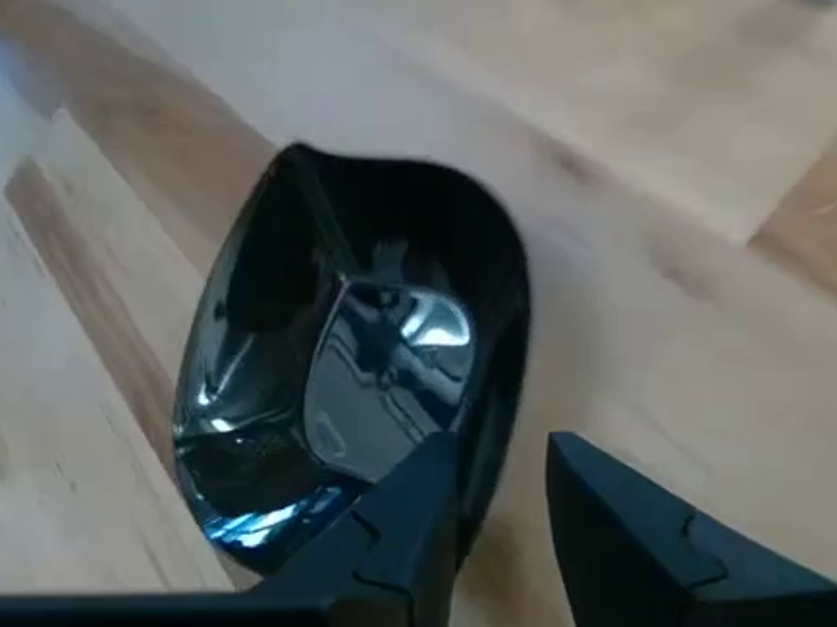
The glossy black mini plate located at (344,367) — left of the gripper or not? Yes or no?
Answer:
yes
